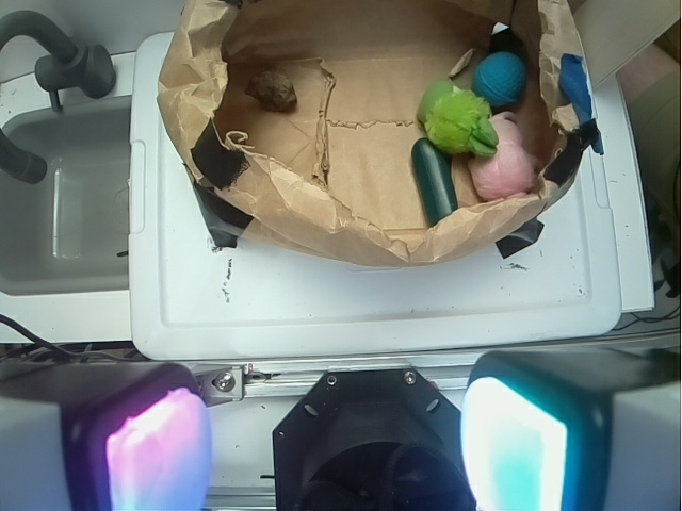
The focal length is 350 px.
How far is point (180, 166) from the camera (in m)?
0.298
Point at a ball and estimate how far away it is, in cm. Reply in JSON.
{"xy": [501, 78], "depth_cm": 25.8}
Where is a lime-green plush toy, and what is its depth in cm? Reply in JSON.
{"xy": [458, 118], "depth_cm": 24.1}
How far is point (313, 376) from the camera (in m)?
0.278
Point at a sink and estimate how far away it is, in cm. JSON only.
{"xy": [65, 212], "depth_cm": 32.6}
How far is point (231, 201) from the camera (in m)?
0.183
